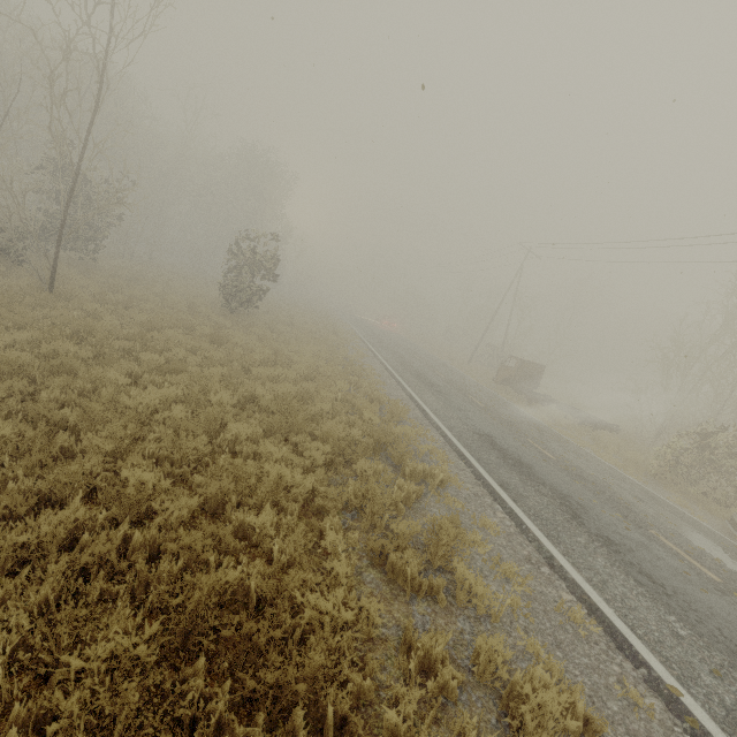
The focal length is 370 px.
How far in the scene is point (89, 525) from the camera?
427 centimetres

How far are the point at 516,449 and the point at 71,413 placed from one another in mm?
11221

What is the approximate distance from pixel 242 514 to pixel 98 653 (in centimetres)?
230

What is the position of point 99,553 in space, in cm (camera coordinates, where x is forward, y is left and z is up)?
(391, 285, -196)

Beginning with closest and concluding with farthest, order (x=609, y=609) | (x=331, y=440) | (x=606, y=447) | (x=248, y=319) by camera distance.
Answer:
(x=609, y=609), (x=331, y=440), (x=606, y=447), (x=248, y=319)

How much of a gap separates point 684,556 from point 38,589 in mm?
10750

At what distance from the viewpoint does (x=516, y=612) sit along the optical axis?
5016 millimetres

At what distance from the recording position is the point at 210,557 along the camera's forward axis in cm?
412

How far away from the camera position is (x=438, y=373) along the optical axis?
868 inches

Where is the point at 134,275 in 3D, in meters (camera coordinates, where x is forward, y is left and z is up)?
(22.23, 14.14, 5.59)

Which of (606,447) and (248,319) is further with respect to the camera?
(248,319)

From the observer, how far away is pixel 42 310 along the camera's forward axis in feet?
36.0

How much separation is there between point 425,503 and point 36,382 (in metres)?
7.95

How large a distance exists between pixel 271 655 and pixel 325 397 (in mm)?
7654

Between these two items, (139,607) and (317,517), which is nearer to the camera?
(139,607)

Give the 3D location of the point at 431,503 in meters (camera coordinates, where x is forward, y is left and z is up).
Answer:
(7.17, -1.22, -2.63)

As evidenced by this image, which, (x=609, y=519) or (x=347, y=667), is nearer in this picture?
(x=347, y=667)

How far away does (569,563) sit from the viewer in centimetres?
630

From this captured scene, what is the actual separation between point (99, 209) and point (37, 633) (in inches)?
575

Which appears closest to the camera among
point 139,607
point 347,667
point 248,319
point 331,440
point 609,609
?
point 347,667
